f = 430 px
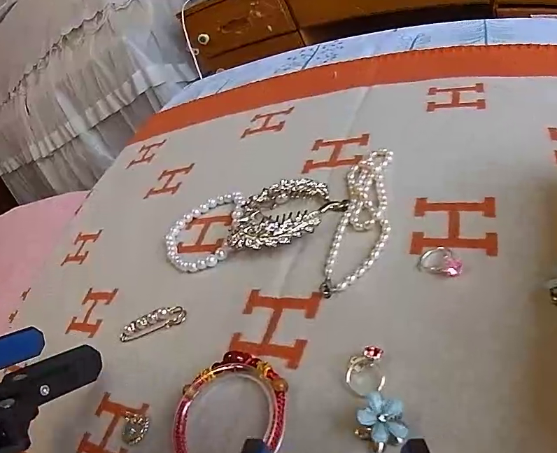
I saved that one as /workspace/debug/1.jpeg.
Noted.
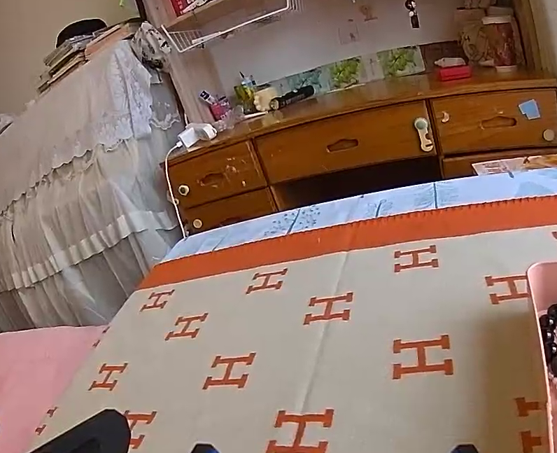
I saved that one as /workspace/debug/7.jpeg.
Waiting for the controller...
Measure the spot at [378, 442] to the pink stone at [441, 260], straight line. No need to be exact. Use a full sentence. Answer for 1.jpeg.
The 3D distance between the spot at [378, 442] and the pink stone at [441, 260] comes to 10 cm.

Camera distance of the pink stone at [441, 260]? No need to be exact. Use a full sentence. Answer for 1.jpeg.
Along the camera's viewing axis, the pink stone at [441, 260] is 20 cm out.

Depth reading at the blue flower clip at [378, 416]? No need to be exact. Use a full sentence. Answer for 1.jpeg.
The depth of the blue flower clip at [378, 416] is 14 cm.

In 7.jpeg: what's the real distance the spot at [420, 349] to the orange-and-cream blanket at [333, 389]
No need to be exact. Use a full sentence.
A straight line from the spot at [420, 349] to the orange-and-cream blanket at [333, 389] would be 7 cm long.

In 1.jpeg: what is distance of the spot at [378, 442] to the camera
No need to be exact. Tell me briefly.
The spot at [378, 442] sits 14 cm from the camera.

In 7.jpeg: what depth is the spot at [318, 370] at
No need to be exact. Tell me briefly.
The spot at [318, 370] sits 33 cm from the camera.

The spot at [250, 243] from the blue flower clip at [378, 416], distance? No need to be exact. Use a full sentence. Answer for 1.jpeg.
Measured in 3D, the distance from the spot at [250, 243] to the blue flower clip at [378, 416] is 15 cm.

